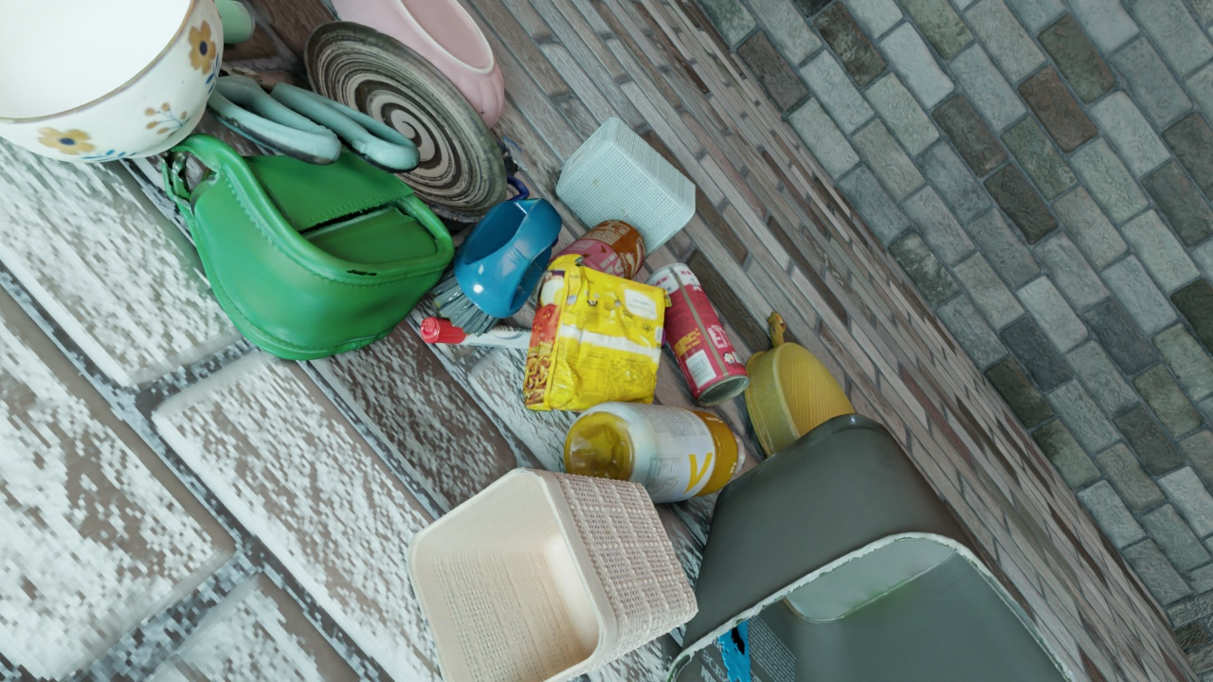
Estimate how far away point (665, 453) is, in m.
0.58
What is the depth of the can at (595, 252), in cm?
71.8
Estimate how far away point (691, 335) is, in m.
0.79
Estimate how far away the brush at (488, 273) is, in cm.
57.3
